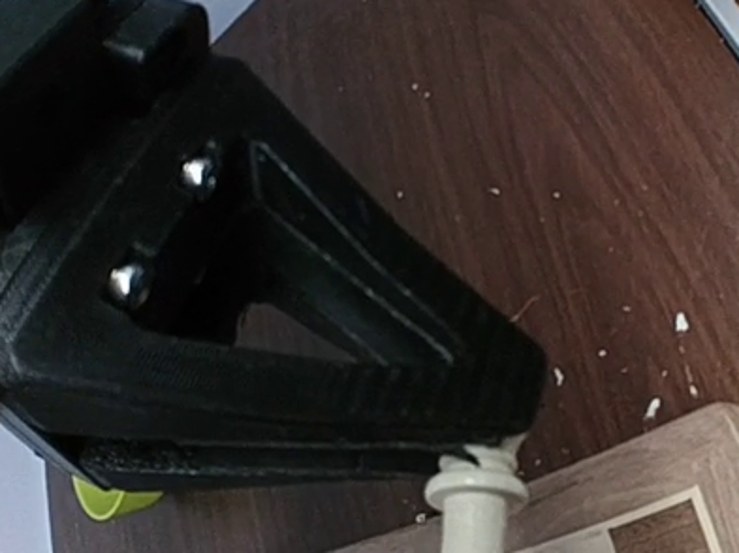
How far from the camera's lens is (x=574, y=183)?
25.2 centimetres

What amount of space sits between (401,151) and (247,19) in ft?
0.827

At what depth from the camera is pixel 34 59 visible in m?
0.074

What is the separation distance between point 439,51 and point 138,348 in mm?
286

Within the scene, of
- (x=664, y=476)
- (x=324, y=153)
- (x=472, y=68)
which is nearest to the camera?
(x=324, y=153)

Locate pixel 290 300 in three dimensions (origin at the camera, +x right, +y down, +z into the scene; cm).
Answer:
(-1.5, 0.4, 12.2)

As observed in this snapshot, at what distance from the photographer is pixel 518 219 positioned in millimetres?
267

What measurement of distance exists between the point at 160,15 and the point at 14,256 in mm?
43

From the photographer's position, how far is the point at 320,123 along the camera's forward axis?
1.257ft

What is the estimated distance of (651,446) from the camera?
7.20 inches

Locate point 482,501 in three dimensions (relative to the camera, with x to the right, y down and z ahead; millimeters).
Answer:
(17, 35, 94)

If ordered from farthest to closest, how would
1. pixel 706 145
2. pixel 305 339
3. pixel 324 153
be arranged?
pixel 305 339 > pixel 706 145 > pixel 324 153

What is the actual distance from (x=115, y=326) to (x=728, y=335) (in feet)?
0.642

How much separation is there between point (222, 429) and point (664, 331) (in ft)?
0.591

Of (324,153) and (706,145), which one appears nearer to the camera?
(324,153)

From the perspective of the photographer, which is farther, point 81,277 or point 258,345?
point 258,345

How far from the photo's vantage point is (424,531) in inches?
9.31

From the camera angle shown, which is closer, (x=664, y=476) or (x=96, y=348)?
(x=96, y=348)

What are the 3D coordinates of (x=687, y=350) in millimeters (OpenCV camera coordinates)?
(112, 27, 204)

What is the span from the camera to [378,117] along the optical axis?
1.137ft

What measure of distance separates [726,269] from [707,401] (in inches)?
1.88

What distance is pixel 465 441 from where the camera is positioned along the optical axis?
0.094 meters

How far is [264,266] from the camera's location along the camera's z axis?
119 mm
